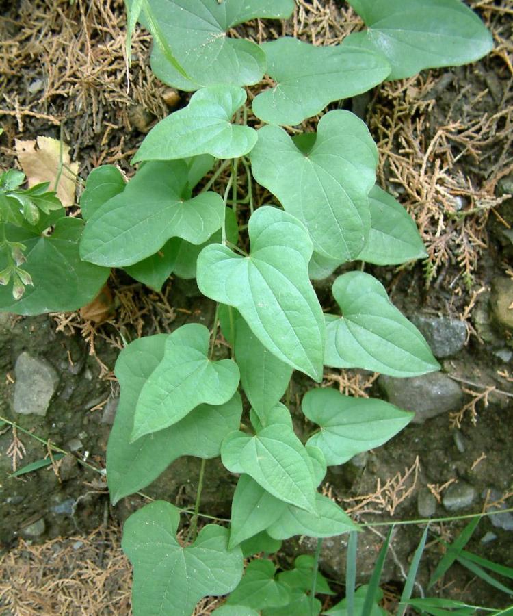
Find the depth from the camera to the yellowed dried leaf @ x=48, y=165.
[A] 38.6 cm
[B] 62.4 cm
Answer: [A] 38.6 cm
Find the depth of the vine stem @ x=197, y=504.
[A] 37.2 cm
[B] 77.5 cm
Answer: [A] 37.2 cm
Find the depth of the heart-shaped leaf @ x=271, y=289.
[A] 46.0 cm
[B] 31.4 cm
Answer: [B] 31.4 cm
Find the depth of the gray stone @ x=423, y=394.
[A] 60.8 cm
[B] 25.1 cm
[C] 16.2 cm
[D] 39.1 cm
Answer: [D] 39.1 cm
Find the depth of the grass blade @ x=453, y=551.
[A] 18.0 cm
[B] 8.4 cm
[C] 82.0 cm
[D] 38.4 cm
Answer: [D] 38.4 cm
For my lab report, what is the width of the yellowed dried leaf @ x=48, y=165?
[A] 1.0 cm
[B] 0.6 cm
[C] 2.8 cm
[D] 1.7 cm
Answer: [C] 2.8 cm
